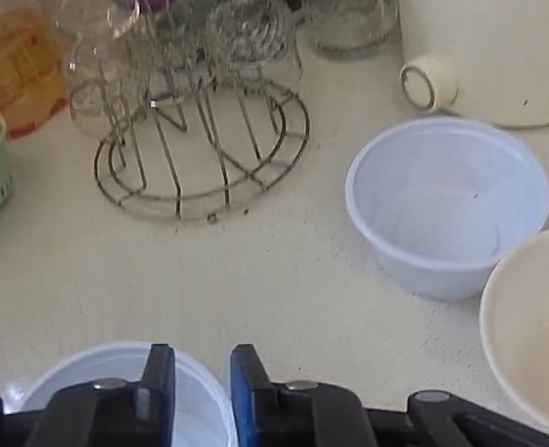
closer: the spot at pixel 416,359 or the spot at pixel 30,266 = The spot at pixel 416,359.
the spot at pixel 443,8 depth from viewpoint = 370 mm.
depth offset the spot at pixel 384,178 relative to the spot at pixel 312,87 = -123 mm.
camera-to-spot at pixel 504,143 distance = 350 mm.
